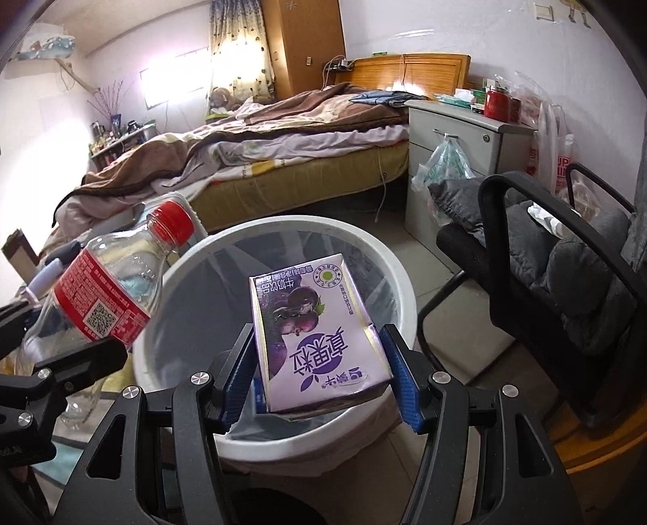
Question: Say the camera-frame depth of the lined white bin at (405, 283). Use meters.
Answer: 0.180

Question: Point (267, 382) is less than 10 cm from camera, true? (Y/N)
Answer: Y

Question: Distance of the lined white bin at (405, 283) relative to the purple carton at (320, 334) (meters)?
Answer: 0.105

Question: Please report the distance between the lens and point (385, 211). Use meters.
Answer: 1.065

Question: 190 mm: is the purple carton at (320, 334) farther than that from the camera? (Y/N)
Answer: N

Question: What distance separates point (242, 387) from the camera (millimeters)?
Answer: 83

